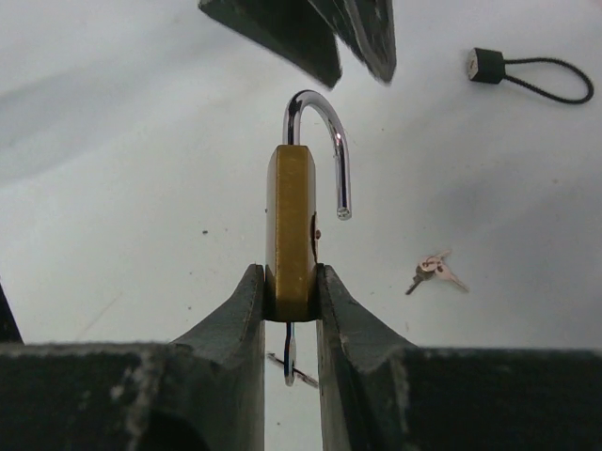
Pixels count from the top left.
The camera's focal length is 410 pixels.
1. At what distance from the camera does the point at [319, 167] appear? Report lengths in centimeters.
36.3 cm.
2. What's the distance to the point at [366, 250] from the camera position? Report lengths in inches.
13.1 in.
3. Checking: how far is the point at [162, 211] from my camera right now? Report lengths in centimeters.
32.9 cm.
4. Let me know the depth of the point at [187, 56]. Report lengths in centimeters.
40.2 cm.
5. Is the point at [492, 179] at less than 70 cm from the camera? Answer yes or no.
Yes.
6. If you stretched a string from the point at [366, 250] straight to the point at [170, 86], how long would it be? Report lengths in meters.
0.240 m.
